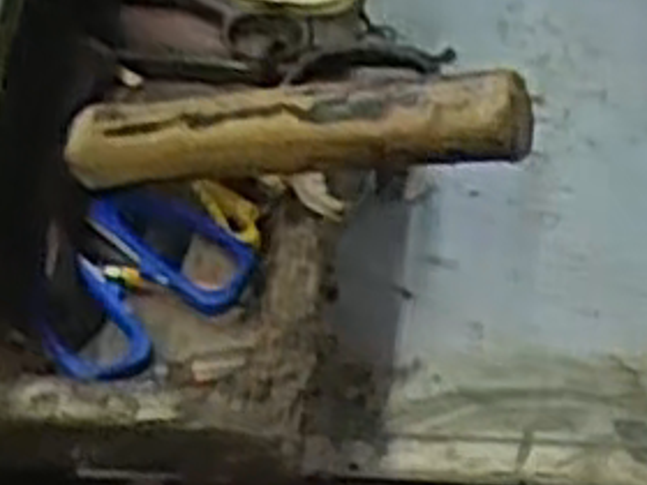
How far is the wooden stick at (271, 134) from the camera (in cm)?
59.2
